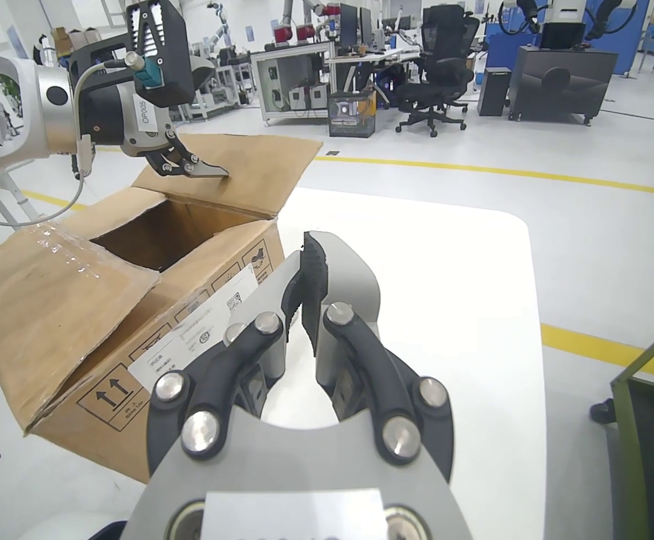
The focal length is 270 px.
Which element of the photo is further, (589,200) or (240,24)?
(240,24)

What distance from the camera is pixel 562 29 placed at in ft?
7.939

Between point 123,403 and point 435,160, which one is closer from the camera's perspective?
point 123,403

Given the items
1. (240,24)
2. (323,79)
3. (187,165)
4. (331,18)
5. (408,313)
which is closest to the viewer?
(187,165)

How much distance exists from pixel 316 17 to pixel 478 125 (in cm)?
288.2

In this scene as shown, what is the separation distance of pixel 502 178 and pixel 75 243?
2.347m

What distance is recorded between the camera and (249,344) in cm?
8.1

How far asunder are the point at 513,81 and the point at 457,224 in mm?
3610

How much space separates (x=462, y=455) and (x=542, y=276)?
4.185ft

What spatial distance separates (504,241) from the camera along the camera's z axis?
0.459m

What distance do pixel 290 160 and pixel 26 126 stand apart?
24.5 cm

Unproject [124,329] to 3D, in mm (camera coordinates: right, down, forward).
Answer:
(-158, 47, 195)

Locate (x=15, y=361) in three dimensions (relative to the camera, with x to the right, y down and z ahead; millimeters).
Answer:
(-225, 68, 167)

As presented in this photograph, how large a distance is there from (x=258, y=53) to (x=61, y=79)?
13.111ft

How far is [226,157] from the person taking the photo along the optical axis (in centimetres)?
33.9

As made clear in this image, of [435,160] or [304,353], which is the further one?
[435,160]

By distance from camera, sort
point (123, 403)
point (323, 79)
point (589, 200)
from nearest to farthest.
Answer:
point (123, 403)
point (589, 200)
point (323, 79)

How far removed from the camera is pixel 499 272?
412 millimetres

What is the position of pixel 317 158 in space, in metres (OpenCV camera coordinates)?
(-0.105, -1.064, 2.523)

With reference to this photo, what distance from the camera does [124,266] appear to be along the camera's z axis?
21.7 cm

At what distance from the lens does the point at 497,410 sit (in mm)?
278

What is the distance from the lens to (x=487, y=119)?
9.682ft

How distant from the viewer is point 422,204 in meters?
0.559
